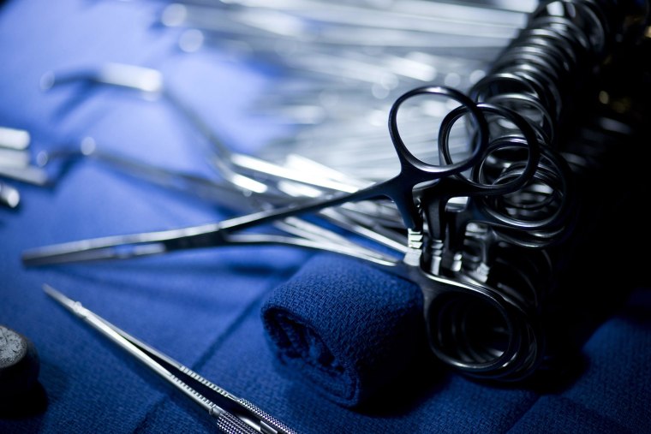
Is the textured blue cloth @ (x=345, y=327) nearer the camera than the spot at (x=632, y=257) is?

yep

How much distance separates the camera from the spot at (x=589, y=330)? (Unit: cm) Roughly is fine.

~35 cm

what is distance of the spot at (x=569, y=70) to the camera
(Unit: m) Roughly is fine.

~0.36 m

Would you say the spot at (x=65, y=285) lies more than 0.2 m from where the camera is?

yep

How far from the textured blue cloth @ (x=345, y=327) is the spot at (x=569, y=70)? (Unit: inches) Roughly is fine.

~5 in

